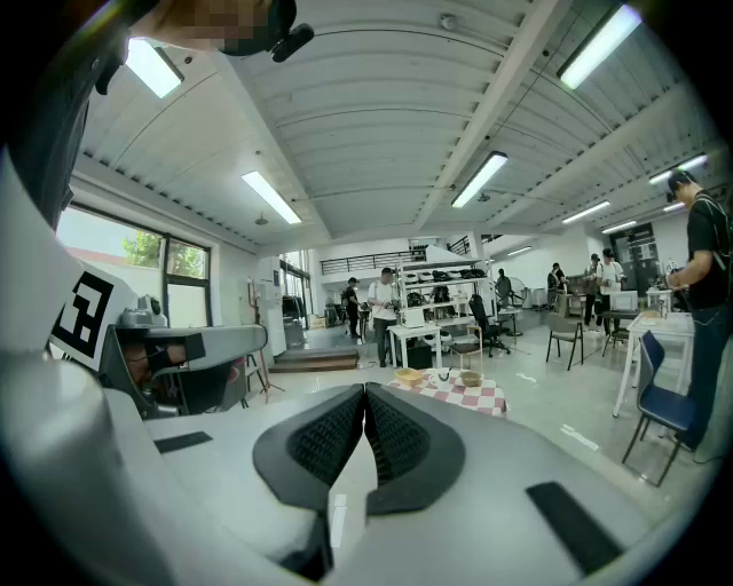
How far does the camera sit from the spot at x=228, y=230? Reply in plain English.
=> In camera coordinates, the spot at x=228, y=230 has a depth of 8.6 ft.
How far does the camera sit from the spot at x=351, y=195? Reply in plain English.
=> In camera coordinates, the spot at x=351, y=195 has a depth of 7.9 ft.
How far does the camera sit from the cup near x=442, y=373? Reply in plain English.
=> In camera coordinates, the cup near x=442, y=373 has a depth of 2.5 ft.
